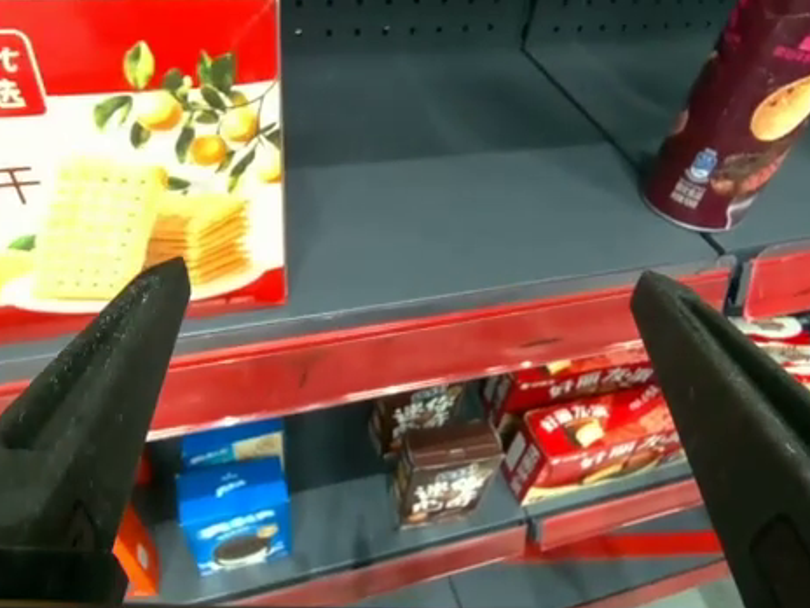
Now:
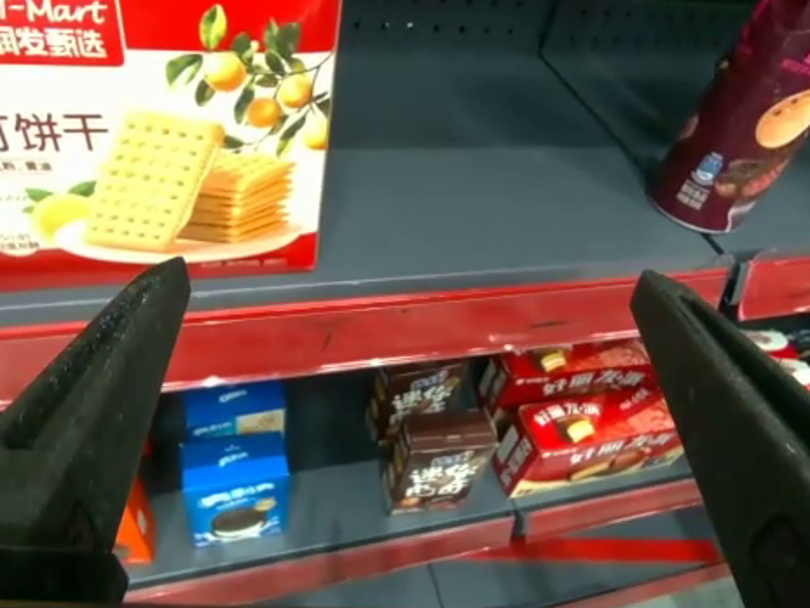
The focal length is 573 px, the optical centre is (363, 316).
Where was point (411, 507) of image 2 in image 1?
[419, 522]
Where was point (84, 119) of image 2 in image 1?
[12, 173]
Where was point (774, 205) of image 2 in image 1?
[775, 196]
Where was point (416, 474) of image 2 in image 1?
[421, 490]
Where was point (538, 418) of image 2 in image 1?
[545, 424]
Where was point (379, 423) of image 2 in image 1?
[382, 437]
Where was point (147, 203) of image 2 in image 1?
[95, 252]
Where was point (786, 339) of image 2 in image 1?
[799, 324]
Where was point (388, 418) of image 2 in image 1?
[391, 431]
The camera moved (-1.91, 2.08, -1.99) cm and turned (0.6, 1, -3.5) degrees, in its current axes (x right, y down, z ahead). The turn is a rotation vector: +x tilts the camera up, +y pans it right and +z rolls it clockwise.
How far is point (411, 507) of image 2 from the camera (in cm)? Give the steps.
Match in image 1: (419, 522)
Lens distortion: small
Without the rotation = (419, 522) rotated by (-0.6, -1, 3.5) degrees = (396, 531)
Disparity in y = 531 - 507 = 24 px
Pixels from centre = 531 - 316 = 215 px
Depth = (focal length * move down - pixels from centre * move ahead) / disparity = (573 * 2.08 - 215 * (-1.99)) / 24 = (1191.84 - (-427.85)) / 24 = 1619.69 / 24 = 67.5 cm
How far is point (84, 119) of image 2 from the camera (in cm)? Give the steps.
Match in image 1: (12, 173)
Lens distortion: small
Without the rotation = (12, 173) rotated by (-0.6, -1, 3.5) degrees = (8, 156)
Disparity in x = 8 - 84 = -76 px
Pixels from centre = 8 - 363 = -355 px
Depth = (focal length * move right - pixels from centre * move ahead) / disparity = (573 * (-1.91) - (-355) * (-1.99)) / (-76) = (-1094.43 - 706.45) / (-76) = -1800.88 / (-76) = 23.7 cm
